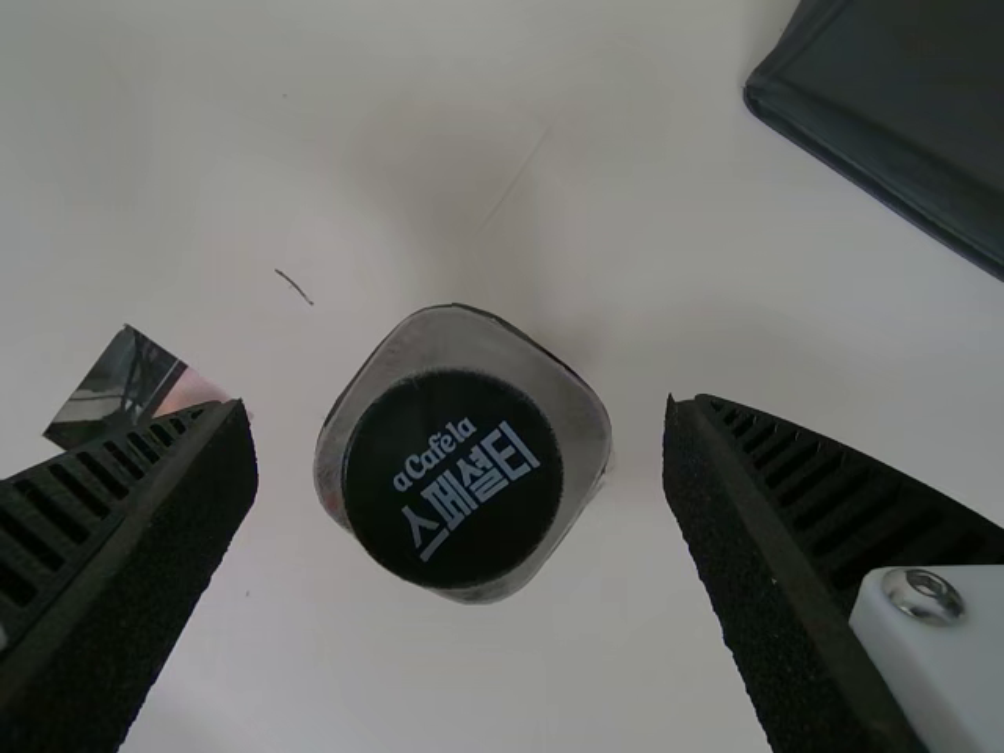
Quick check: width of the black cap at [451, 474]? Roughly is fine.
4 centimeters
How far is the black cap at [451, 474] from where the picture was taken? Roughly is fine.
11 centimeters
